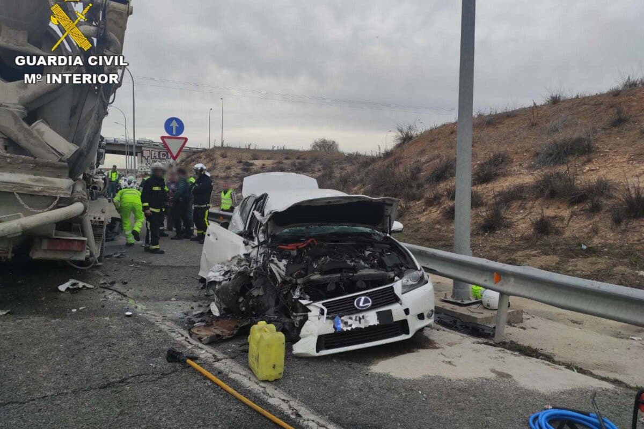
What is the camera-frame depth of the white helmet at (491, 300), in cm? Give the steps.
Edge pixels: (490, 289), (490, 309)
True size parallel to the image plane ≈ 24.0 cm
Size in pixels = 309 − 289 = 20 px
Focal length ≈ 490 px
Depth = focal length × true size ÷ size in pixels = 490 × 24.0 ÷ 20 = 588.0 cm
